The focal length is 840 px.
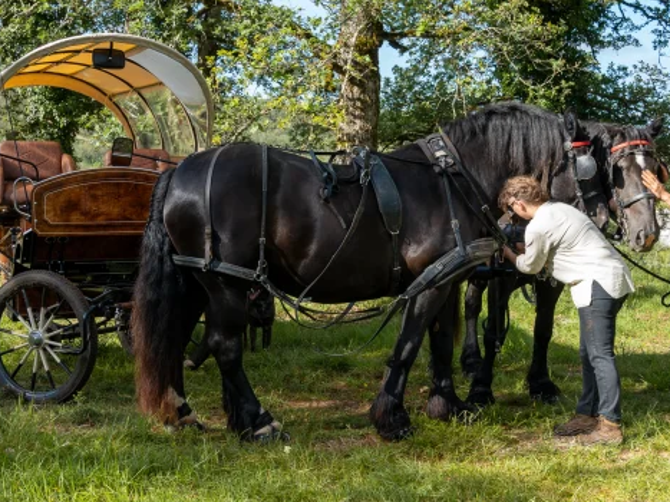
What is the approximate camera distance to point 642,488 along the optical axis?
156 inches

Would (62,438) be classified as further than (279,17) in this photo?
No

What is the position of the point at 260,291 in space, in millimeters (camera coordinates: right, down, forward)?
(-440, 243, 5037)

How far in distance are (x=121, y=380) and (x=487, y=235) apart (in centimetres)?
307

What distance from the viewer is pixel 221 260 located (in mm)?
4765

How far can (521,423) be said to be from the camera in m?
5.35

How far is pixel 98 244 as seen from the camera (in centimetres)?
619

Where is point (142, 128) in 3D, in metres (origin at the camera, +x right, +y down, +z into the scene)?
(-1.76, -1.13, 7.89)

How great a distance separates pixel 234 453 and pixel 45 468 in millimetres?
953

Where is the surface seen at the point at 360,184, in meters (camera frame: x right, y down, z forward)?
(0.15, -0.39, 4.91)

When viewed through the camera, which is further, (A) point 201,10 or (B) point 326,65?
(A) point 201,10

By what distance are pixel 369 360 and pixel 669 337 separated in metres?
3.51

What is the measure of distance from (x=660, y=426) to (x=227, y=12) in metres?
9.48

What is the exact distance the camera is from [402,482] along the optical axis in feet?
13.4

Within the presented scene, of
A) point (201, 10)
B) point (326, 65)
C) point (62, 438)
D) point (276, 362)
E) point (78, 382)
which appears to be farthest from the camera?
point (201, 10)

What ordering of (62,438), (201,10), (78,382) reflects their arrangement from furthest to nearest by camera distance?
(201,10), (78,382), (62,438)

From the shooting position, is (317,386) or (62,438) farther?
(317,386)

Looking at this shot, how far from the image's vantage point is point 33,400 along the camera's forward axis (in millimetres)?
5569

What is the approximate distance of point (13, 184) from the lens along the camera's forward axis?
6259 millimetres

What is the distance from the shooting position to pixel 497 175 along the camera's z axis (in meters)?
5.27

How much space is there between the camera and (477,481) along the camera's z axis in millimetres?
4032

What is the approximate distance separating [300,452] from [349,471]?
0.42 meters

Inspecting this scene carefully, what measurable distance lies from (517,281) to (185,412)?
108 inches
